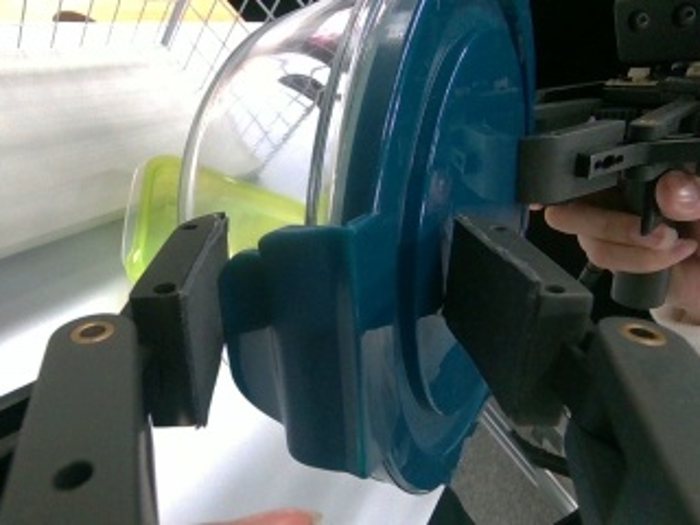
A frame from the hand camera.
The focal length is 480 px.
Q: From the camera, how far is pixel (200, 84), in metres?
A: 0.436 metres.
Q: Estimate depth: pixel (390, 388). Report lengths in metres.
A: 0.109 metres.
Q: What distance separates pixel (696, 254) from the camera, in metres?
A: 0.265 metres.
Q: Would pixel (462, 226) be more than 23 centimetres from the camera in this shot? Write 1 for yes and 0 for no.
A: 0
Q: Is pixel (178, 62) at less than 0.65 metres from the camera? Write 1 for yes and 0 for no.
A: 1
